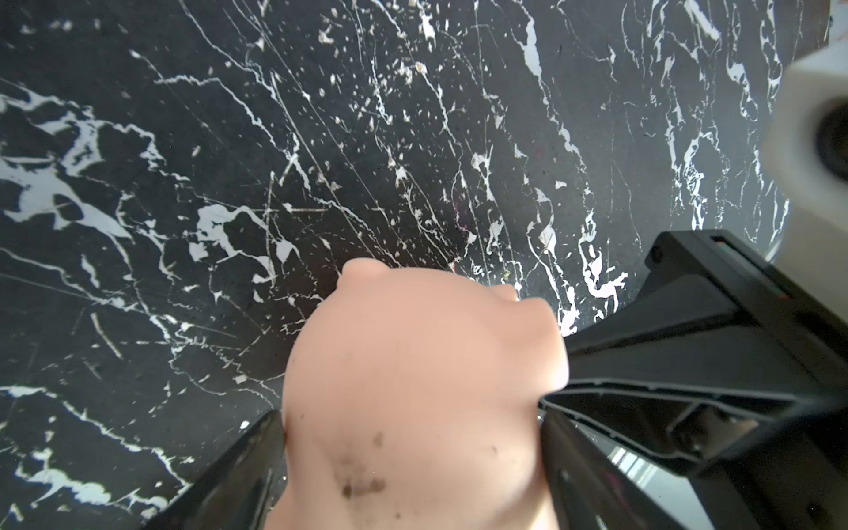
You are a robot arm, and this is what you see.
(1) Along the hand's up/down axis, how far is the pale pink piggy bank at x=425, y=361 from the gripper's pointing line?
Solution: Up: 1.1 in.
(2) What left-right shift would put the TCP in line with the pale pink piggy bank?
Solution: Right: 0.1 in.
